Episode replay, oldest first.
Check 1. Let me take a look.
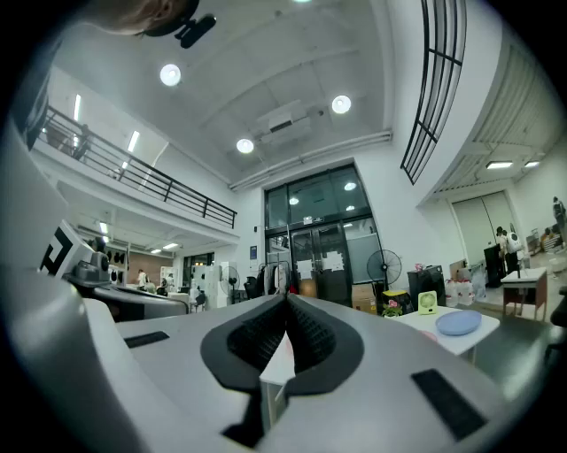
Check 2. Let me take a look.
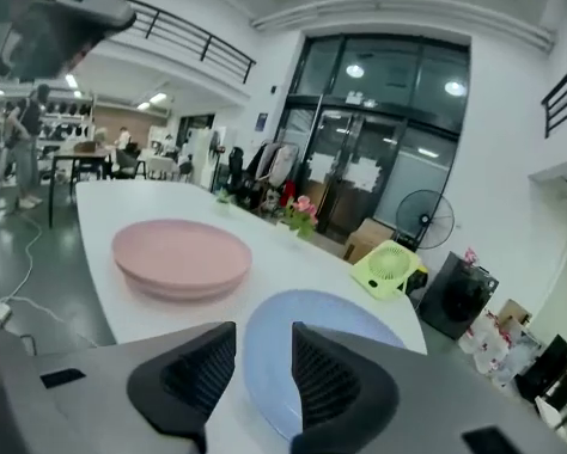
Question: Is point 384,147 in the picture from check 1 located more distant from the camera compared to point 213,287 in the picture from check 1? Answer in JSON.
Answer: {"answer": false}

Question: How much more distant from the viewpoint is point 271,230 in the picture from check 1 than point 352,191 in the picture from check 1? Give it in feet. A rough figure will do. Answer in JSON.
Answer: {"answer_ft": 3}

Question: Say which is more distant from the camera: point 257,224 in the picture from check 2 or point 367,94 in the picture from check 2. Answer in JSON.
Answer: {"answer": "point 367,94 in the picture from check 2"}

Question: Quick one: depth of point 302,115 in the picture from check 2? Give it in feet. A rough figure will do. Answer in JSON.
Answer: {"answer_ft": 13}

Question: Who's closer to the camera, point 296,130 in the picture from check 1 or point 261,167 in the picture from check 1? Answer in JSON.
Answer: {"answer": "point 296,130 in the picture from check 1"}

